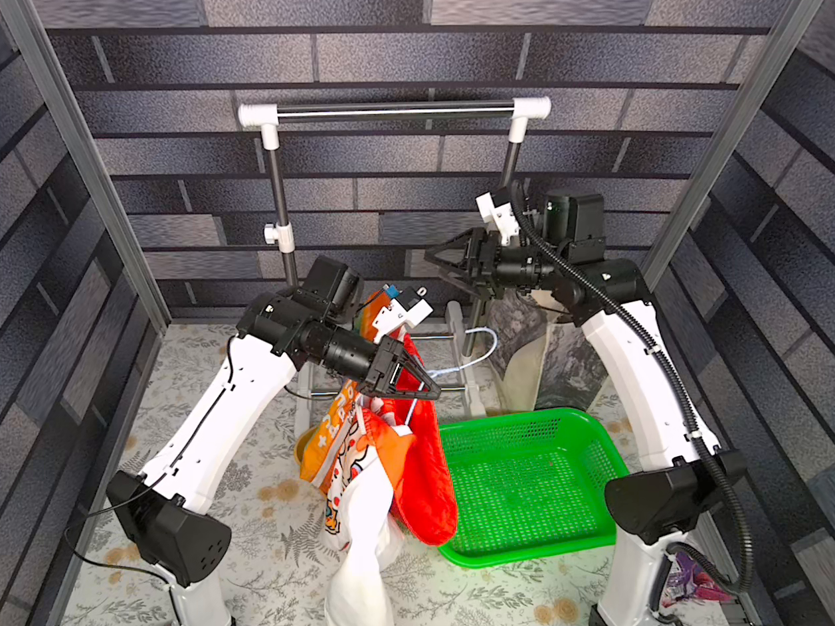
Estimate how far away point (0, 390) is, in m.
0.722
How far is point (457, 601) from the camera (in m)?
0.817
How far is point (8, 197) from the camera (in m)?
0.735
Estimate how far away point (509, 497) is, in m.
0.931
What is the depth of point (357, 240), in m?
1.102
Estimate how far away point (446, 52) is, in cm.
81.7
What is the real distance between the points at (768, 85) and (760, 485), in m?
0.681
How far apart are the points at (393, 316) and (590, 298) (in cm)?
23.4
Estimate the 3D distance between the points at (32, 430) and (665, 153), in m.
1.257
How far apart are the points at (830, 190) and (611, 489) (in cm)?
57.9
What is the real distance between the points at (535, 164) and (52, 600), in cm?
121.9
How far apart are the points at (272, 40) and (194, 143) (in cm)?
24.2
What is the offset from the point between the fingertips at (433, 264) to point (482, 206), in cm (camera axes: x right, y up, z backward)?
6.5, 7.5, 3.1
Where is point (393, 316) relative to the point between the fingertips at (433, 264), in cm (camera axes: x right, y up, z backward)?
-6.3, -8.6, 8.3
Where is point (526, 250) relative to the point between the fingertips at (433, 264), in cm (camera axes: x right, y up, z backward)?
11.3, 0.3, 7.6
